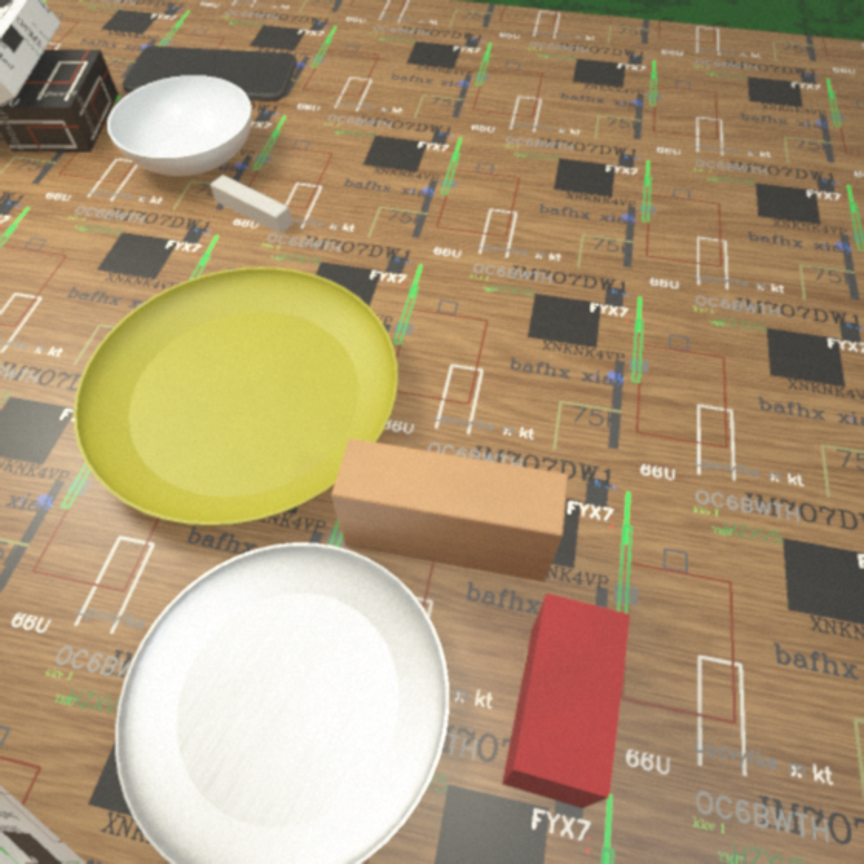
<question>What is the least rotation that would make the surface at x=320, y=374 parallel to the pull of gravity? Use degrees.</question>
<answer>90</answer>
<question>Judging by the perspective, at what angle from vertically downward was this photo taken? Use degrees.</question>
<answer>33</answer>
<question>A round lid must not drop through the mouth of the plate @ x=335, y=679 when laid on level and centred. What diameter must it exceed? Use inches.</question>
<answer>6.4</answer>
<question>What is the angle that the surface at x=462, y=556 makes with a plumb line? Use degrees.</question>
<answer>0</answer>
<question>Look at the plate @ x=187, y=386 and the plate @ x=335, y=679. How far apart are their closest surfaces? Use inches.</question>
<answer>0.6</answer>
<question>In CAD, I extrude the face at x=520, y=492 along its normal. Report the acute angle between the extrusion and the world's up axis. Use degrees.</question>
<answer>0</answer>
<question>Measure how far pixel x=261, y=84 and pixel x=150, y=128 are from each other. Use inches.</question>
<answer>4.6</answer>
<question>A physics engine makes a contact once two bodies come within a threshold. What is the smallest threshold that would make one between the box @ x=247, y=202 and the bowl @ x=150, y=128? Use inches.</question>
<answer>0.4</answer>
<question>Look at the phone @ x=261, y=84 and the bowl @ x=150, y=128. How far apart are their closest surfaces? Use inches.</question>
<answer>1.5</answer>
